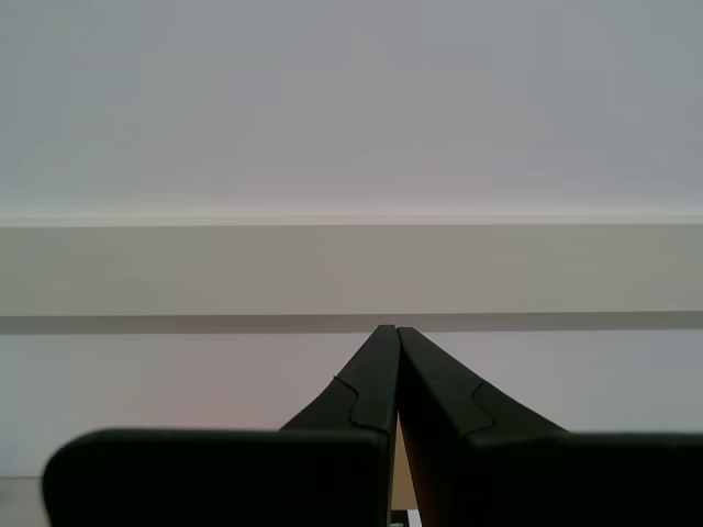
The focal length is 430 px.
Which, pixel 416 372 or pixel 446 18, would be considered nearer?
pixel 416 372

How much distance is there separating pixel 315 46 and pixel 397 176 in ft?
0.496

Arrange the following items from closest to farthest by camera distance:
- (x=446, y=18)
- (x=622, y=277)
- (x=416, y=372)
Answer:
(x=416, y=372)
(x=446, y=18)
(x=622, y=277)

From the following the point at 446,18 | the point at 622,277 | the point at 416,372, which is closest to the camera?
the point at 416,372

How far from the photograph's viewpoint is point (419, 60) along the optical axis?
1.370 feet

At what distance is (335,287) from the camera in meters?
0.483

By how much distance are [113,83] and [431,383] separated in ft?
1.605

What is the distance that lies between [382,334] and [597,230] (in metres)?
0.435

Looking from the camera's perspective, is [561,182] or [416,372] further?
[561,182]

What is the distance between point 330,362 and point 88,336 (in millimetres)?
308

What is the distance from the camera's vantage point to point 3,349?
0.542 m

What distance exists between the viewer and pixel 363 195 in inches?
18.28

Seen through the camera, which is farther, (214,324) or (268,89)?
(214,324)

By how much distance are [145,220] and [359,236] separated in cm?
23.9

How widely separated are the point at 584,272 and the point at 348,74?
33.2 centimetres

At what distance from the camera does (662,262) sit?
464 mm

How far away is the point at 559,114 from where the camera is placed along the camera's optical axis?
432mm

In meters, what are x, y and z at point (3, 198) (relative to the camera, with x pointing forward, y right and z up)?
(0.470, -0.397, 0.076)

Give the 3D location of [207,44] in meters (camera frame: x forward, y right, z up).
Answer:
(0.415, -0.149, 0.219)

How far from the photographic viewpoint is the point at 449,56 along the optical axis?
416 millimetres

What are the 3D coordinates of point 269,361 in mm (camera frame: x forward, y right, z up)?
(538, -112, -121)

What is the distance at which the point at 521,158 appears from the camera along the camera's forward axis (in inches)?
17.64

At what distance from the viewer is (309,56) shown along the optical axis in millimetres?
417
